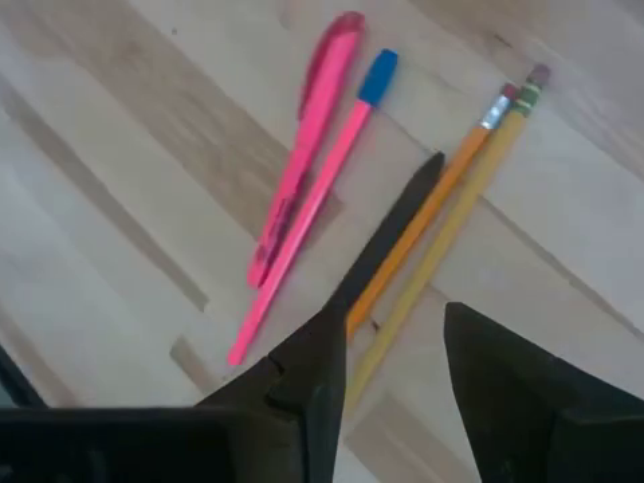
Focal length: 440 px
Q: Horizontal and vertical move so the jaws point at the orange pencil at [475, 138]? Use cm.
A: 4.1 cm to the right, 3.3 cm up
Q: How far in front of the tool tip does the yellow pencil at [502, 141] sit along the gripper's axis, ignoring sideways offset? Use cm.
A: 9.1 cm
Q: How should I move, left or right, to get my gripper in line with the yellow pencil at [502, 141]?
A: right
Q: How far in the gripper's pointing direction does the orange pencil at [475, 138] lie beyond the fingertips? Use cm.
A: 9.3 cm
